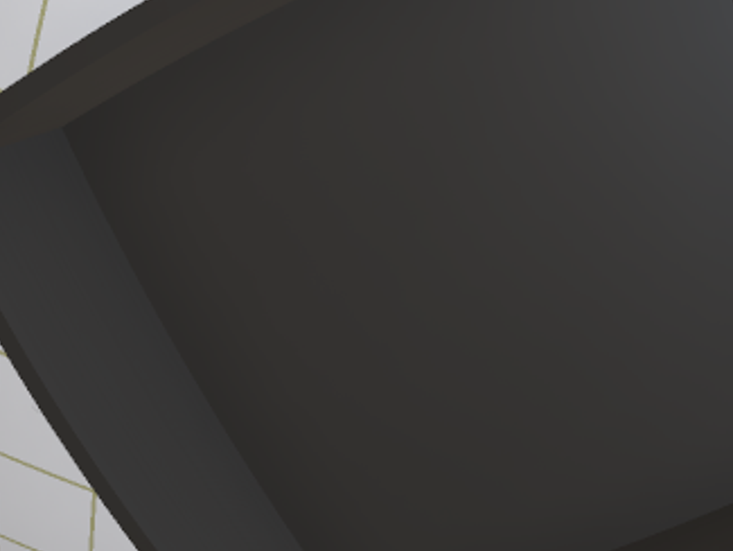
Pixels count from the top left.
What's the distance between the bin @ (481, 276) and the spot at (659, 242)?
It's about 6.6 centimetres.
i need the depth for the bin @ (481, 276)
About 25.7 centimetres from the camera.
Measure the straight-line distance from the spot at (129, 107) to the spot at (513, 188).
Around 13.9 centimetres, point to point.
What's the as-the-crow-flies distance from the spot at (359, 229) to the spot at (321, 138)?
About 3.4 centimetres apart.
How long would a straight line from the spot at (59, 346) to the spot at (5, 66) be?
It's about 11.8 centimetres.
depth of the spot at (659, 242)
Looks like 24.6 centimetres.
From the camera's point of view, which is nearer: the spot at (321, 138) or the spot at (59, 346)?
The spot at (59, 346), I think.
